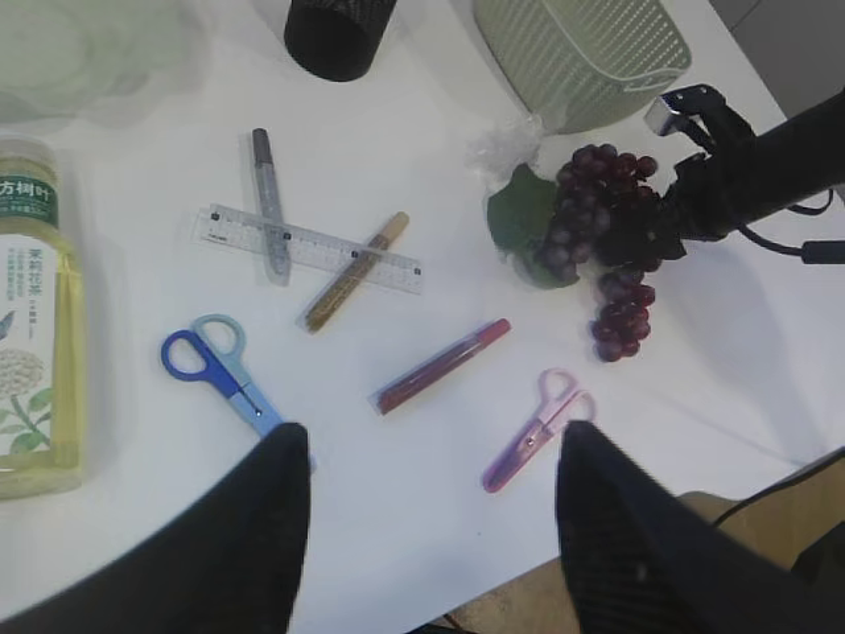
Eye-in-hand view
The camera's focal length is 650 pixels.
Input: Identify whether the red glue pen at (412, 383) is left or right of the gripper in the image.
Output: left
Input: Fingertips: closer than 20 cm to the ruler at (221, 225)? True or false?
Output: false
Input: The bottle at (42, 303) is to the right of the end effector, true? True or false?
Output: false
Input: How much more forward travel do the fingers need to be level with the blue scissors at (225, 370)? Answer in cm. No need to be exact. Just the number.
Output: 27
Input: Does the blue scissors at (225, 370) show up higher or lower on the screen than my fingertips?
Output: higher
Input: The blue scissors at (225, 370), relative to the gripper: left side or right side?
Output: left
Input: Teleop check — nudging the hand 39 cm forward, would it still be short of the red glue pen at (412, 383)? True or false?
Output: false
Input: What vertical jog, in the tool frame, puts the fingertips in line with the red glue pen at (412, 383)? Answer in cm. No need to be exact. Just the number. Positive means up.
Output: -15
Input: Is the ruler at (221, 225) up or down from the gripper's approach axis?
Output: down
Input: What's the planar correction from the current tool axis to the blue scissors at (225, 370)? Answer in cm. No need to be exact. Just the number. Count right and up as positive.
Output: [-13, -12]
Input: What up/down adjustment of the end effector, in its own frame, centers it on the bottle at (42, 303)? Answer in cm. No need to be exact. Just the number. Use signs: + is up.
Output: -5
